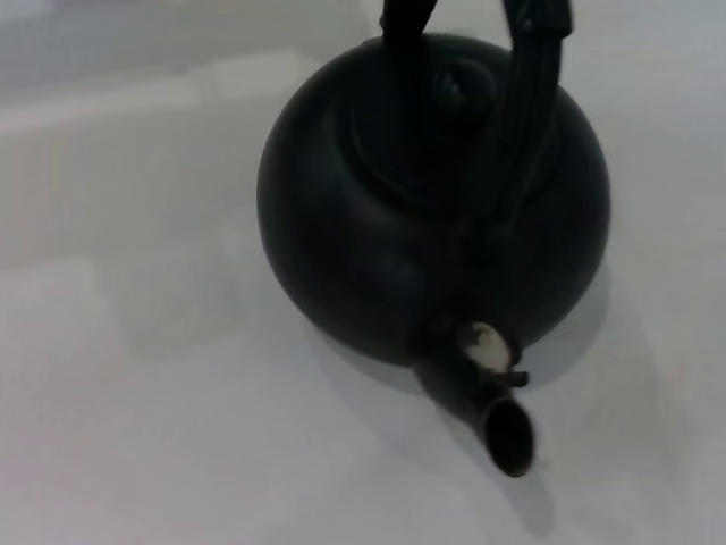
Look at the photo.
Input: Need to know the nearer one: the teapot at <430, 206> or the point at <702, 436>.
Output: It looks like the teapot at <430, 206> is nearer.
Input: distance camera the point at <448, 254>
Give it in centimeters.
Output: 20 centimeters or so.
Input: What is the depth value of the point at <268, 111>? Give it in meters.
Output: Looks like 0.32 meters.
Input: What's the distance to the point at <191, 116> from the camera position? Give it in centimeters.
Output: Roughly 31 centimeters from the viewpoint.
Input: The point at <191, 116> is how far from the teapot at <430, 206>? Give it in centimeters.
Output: The distance is about 16 centimeters.
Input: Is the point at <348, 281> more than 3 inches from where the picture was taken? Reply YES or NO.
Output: YES.
